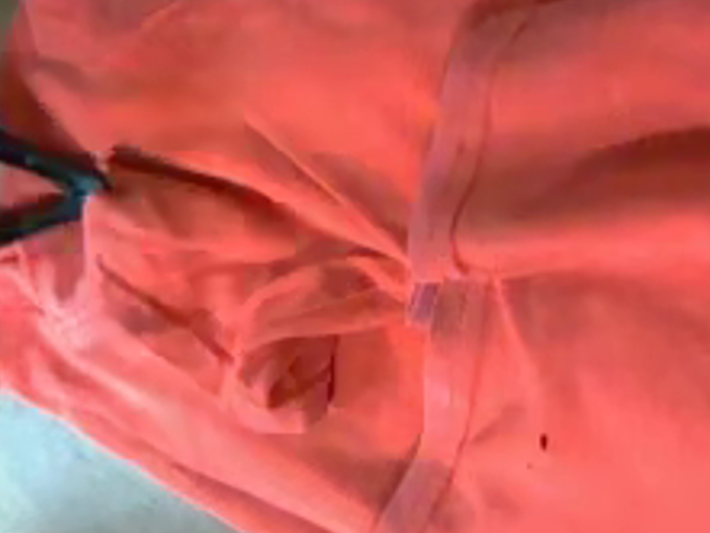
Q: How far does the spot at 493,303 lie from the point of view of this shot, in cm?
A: About 28.6 centimetres.
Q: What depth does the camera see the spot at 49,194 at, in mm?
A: About 403 millimetres.
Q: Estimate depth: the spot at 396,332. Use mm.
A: About 322 millimetres.
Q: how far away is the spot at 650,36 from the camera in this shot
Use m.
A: About 0.245 metres.
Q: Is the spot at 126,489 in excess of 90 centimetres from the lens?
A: Nope.
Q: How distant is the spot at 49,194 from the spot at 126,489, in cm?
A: About 12.7 centimetres.
